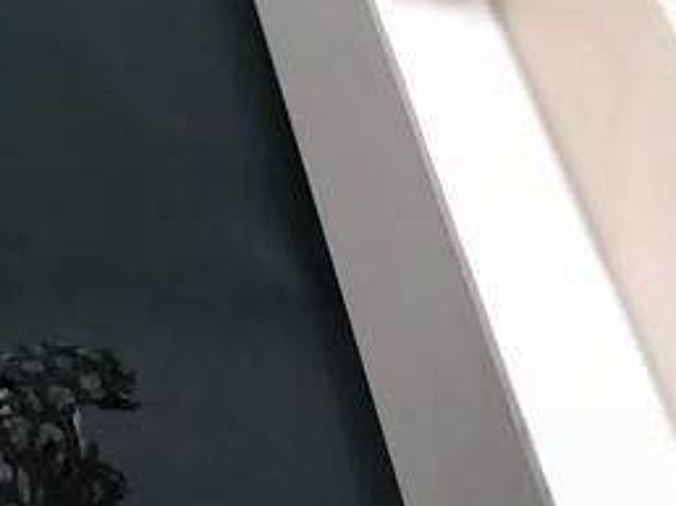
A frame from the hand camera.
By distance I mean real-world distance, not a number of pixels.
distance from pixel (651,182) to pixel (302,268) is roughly six centimetres
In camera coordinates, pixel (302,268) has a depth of sixteen centimetres.
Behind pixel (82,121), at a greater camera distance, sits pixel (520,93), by four centimetres.
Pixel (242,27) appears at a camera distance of eighteen centimetres.
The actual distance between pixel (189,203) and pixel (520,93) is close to seven centimetres.
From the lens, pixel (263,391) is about fourteen centimetres away.
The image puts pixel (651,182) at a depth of eighteen centimetres.
